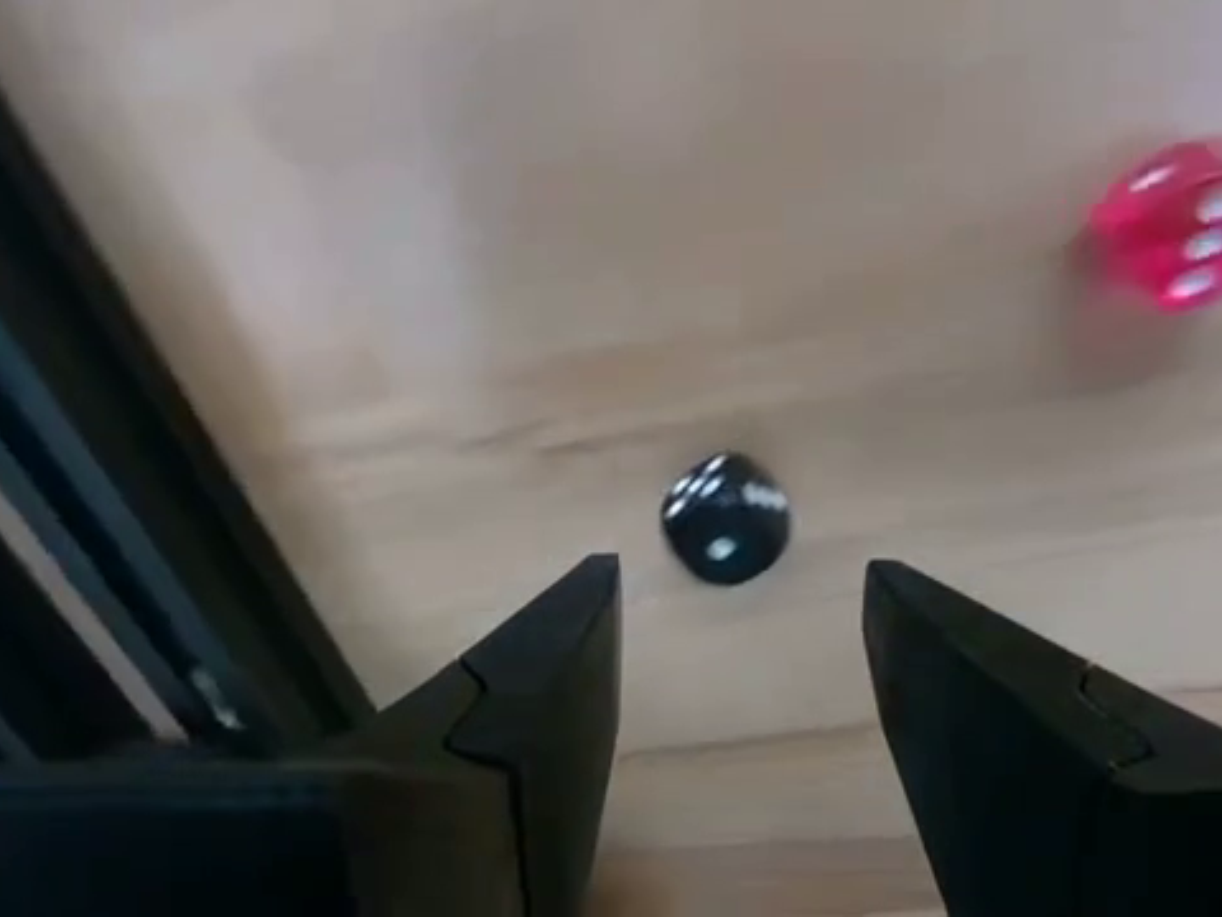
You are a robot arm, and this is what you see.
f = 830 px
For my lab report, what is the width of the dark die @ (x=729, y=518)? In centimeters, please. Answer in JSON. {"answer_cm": 1.9}
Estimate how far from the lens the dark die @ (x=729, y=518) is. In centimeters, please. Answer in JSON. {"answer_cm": 12.4}
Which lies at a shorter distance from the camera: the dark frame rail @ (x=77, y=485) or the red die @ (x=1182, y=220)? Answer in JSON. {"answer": "red die"}
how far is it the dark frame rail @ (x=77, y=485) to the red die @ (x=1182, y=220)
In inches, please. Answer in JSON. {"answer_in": 5.8}
